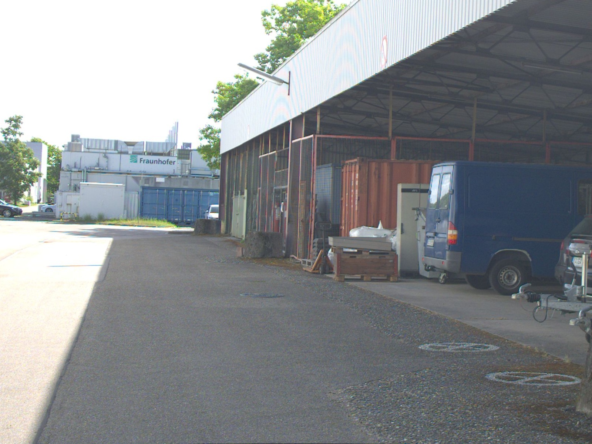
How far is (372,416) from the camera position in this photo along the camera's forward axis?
9244 millimetres

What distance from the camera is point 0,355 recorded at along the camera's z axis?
1245 cm

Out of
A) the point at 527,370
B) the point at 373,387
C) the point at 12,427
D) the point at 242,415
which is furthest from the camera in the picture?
the point at 527,370

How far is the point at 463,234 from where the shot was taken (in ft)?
71.2

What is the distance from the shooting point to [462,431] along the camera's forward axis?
855cm

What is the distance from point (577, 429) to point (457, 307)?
10.4 meters

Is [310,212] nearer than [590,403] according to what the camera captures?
No

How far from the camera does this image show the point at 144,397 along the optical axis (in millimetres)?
9960

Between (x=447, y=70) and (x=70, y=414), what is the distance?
25.3 meters

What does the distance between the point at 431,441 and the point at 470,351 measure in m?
5.13

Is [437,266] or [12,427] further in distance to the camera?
[437,266]

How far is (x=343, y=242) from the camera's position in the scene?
3000 centimetres

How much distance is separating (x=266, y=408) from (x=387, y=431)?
124 cm

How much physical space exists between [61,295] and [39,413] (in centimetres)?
1100

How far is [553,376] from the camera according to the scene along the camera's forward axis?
11.5 m

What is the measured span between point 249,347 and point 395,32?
34.1 feet

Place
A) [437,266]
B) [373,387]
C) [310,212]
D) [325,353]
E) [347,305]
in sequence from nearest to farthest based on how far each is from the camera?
[373,387] < [325,353] < [347,305] < [437,266] < [310,212]

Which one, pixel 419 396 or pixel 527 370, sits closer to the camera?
pixel 419 396

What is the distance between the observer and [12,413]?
9103mm

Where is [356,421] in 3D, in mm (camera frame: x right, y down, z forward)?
(428, 1411, 9031)

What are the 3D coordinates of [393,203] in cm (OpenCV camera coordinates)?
(223, -42, 2913)

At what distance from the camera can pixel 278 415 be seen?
363 inches

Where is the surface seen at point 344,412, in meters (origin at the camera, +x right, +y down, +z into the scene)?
(0.36, 1.41, 9.43)
